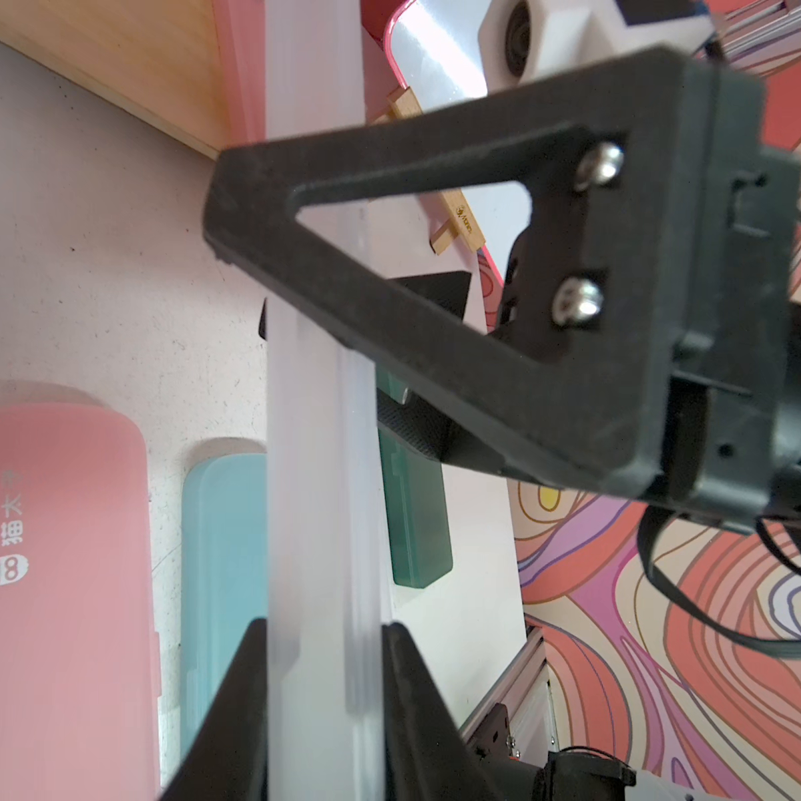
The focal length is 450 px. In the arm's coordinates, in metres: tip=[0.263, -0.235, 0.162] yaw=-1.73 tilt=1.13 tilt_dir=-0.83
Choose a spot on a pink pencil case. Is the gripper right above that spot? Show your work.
Pink pencil case: pixel (41, 621)
Where the gripper would land: (61, 604)
Error right in the image ≈ -0.005 m
Error up in the image ≈ -0.005 m
Image right, in the arm's axes = (cos(yaw), sin(yaw)) = (cos(-1.73), sin(-1.73)) = (-0.159, -0.987)
Image up, in the arm's axes = (-sin(yaw), cos(yaw)) = (0.987, -0.159)
Move = error right · image right + error up · image up = -0.005 · (-0.159, -0.987) + (-0.005) · (0.987, -0.159) = (-0.004, 0.006) m
Target = tip + move = (0.263, -0.235) + (-0.004, 0.006) = (0.259, -0.229) m
Length of the move = √((-0.004)² + 0.006²) = 0.007 m
Lined up (within 0.02 m)? 0.007 < 0.02, so yes
